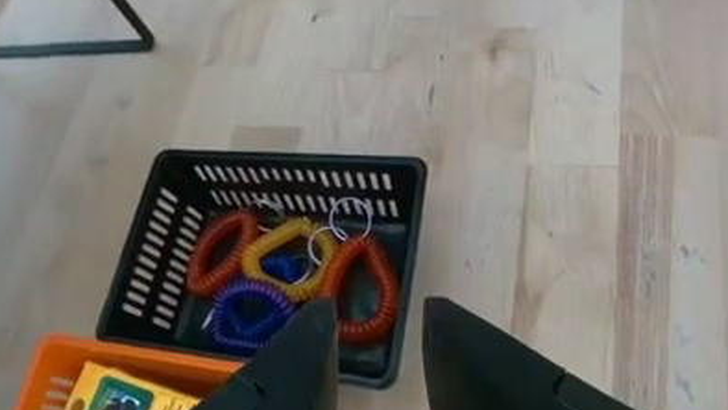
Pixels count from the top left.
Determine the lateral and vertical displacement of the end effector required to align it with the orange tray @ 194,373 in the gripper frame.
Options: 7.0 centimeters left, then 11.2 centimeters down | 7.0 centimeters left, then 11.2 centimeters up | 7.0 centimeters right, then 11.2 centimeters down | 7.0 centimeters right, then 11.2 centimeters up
7.0 centimeters left, then 11.2 centimeters down

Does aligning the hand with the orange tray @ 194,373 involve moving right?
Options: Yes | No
No

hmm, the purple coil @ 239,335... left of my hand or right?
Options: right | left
left

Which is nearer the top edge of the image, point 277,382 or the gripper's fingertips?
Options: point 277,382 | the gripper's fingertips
the gripper's fingertips

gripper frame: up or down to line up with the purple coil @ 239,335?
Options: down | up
down

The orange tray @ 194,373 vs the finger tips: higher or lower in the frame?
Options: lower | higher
lower

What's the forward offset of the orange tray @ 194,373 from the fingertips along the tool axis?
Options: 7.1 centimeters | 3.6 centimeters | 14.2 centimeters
14.2 centimeters

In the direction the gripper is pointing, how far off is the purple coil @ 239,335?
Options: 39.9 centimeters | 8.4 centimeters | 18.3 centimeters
18.3 centimeters

